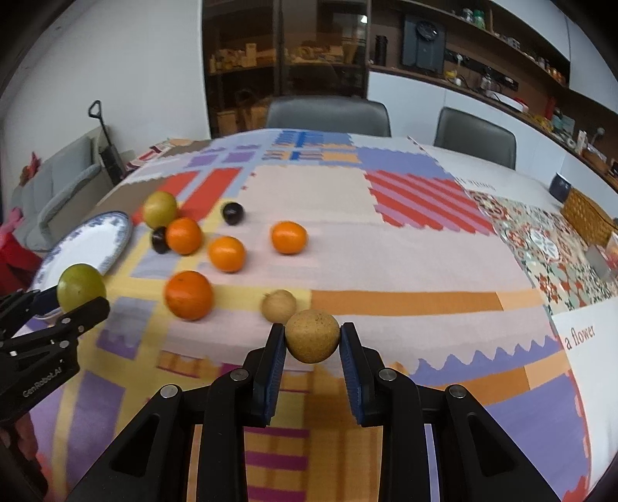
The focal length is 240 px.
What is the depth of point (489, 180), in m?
0.429
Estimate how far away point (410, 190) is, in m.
0.338
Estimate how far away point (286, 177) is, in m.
0.356
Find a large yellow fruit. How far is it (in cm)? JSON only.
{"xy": [159, 209], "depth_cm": 23.5}
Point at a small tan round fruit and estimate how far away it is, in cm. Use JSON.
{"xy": [277, 307], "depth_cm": 16.0}
